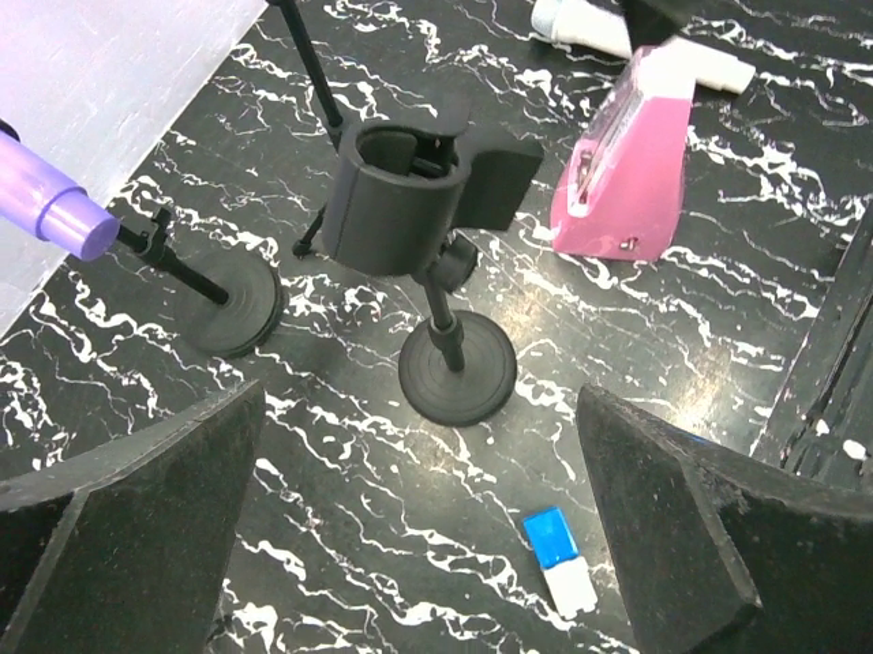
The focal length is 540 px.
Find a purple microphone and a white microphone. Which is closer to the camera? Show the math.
Purple microphone: at (41, 198), depth ≈ 23.1 cm
White microphone: at (565, 21), depth ≈ 56.0 cm
Compare the depths: 23.1 < 56.0
Closer: purple microphone
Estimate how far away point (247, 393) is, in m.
0.14
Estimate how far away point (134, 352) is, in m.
0.55
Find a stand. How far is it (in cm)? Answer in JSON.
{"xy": [235, 309], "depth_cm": 53.1}
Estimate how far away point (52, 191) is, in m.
0.23
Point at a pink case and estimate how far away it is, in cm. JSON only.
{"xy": [617, 203], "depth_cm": 43.8}
